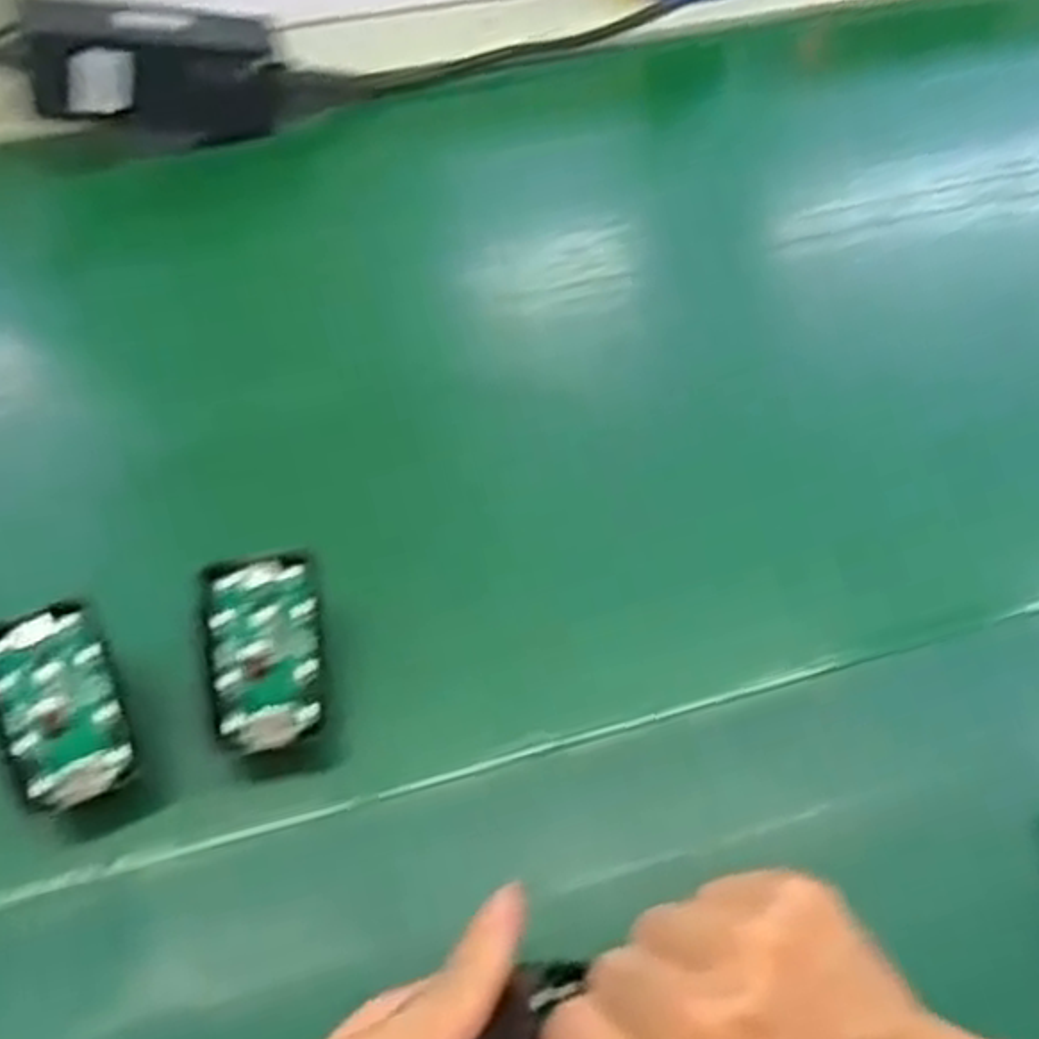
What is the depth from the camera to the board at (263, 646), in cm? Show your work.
Opposite edges: (256, 557), (276, 758)
Real size across the line of sight ≈ 7.1 cm
Apparent size = √((276 − 256)² + (758 − 557)²) = 202 px
Focal length ≈ 1180 px
Depth = focal length × real size ÷ apparent size = 1180 × 7.1 ÷ 202 = 41.5 cm
